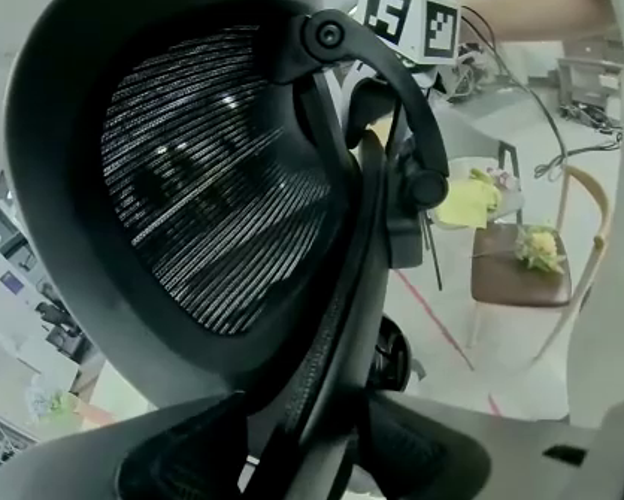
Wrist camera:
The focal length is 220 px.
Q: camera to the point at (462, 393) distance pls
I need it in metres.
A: 0.764 m.
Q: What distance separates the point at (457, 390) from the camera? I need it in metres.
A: 0.781 m.
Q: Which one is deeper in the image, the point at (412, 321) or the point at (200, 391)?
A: The point at (412, 321).
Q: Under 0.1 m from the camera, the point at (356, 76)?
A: No.
